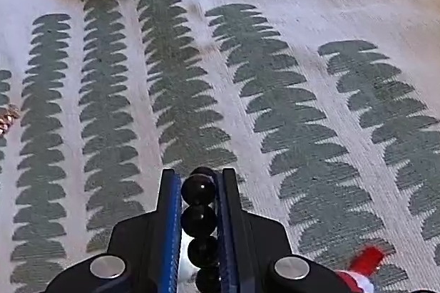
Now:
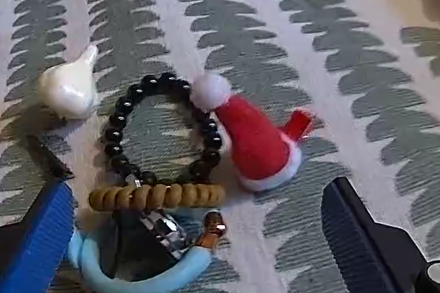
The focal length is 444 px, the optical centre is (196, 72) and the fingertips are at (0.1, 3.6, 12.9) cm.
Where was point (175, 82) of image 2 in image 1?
[251, 219]
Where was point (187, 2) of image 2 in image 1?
[255, 112]
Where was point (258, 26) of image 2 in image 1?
[329, 137]
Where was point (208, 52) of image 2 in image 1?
[282, 178]
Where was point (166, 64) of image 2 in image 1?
[242, 196]
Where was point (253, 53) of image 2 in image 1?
[326, 176]
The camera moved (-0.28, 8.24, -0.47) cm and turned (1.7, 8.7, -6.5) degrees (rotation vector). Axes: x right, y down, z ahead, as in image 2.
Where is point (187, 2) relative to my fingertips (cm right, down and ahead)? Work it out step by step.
Same point in image 1: (255, 112)
Lens distortion: small
Corrected for the turn = (255, 112) rotated by (-1.7, -8.7, 6.5) degrees = (182, 128)
Parallax in y = 128 - 2 = 126 px
Pixels from centre = 128 - 72 = 56 px
Depth = (focal length * move down - pixels from centre * move ahead) / parallax = (444 * 8.24 - 56 * (-0.47)) / 126 = (3658.56 - (-26.32)) / 126 = 3684.88 / 126 = 29.2 cm
Right of the camera = (x - centre x) * depth / focal length = (187 - 196) * 29.2 / 444 = -0.6 cm
Down from the camera = (y - centre y) * depth / focal length = (2 - 72) * 29.2 / 444 = -4.6 cm
Offset = (right, down, depth) - fingertips = (-0.6, -4.6, 29.2) - (0.1, 3.6, 12.9) = (-0.7, -8.2, 16.3) cm
Between the fingers? no
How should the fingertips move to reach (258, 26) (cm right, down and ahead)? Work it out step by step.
Same point in image 1: (329, 137)
Lens distortion: small
Corrected for the turn = (329, 137) rotated by (-1.7, -8.7, 6.5) degrees = (250, 159)
Parallax in y = 159 - 26 = 133 px
Pixels from centre = 159 - 72 = 87 px
Depth = (focal length * move down - pixels from centre * move ahead) / parallax = (444 * 8.24 - 87 * (-0.47)) / 133 = (3658.56 - (-40.89)) / 133 = 3699.45 / 133 = 27.8 cm
Right of the camera = (x - centre x) * depth / focal length = (258 - 196) * 27.8 / 444 = 3.9 cm
Down from the camera = (y - centre y) * depth / focal length = (26 - 72) * 27.8 / 444 = -2.9 cm
Offset = (right, down, depth) - fingertips = (3.9, -2.9, 27.8) - (0.1, 3.6, 12.9) = (3.8, -6.5, 14.9) cm
Between the fingers? no
